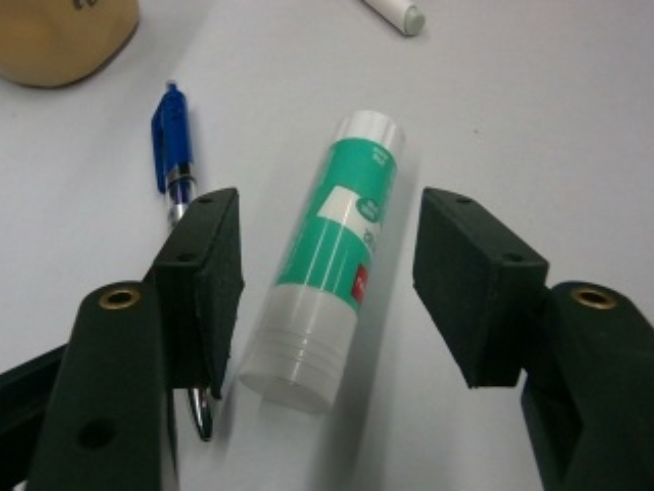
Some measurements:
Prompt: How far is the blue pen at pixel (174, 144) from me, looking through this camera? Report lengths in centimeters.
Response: 16.7 cm

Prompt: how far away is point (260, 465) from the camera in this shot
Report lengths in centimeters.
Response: 11.5 cm

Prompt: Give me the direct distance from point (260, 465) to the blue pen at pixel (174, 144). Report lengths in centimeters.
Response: 11.7 cm

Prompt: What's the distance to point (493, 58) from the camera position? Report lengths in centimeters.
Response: 20.8 cm

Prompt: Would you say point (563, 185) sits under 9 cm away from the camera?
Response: no

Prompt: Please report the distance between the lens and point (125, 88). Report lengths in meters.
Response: 0.202 m

